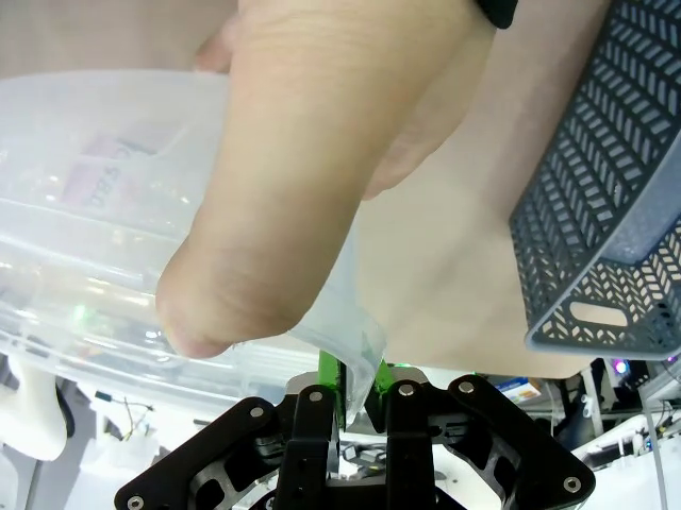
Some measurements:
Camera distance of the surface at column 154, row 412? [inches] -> 38.3 inches from the camera.
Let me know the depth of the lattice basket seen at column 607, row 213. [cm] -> I'd say 19.4 centimetres.
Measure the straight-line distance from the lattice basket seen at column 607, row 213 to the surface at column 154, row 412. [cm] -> Straight line: 114.8 centimetres.
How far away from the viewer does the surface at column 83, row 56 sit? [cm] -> I'd estimate 23.4 centimetres.
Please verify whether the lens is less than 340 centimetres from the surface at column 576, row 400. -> yes
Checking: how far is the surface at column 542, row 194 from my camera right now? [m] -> Around 0.283 metres.
